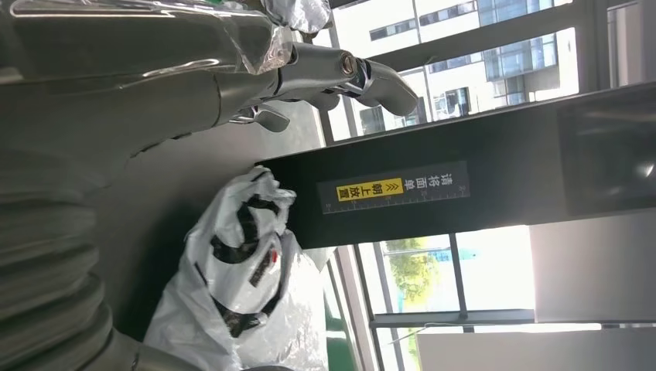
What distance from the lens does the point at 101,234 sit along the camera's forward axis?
0.252 metres
